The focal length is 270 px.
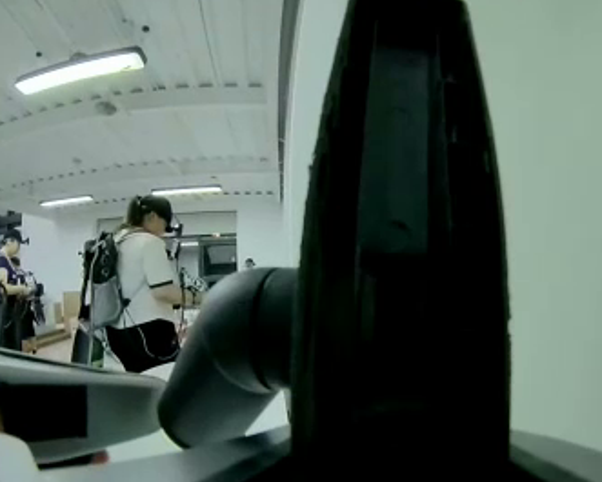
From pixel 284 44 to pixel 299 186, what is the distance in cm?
191.8

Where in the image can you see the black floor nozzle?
(399, 328)

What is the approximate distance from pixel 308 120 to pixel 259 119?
294.9cm

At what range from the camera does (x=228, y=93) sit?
2731 mm

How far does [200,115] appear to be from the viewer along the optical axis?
319.6 cm

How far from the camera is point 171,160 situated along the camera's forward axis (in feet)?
14.423

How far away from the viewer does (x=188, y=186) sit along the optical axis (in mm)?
4776

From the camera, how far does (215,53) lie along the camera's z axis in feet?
7.392

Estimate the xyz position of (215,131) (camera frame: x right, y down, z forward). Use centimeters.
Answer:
(-112.3, -137.5, 360.5)

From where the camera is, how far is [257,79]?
8.582ft

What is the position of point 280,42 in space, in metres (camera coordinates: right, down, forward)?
(-0.231, -1.447, 1.919)

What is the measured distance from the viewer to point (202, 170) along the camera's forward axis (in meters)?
4.504

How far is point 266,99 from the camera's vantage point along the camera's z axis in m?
2.751
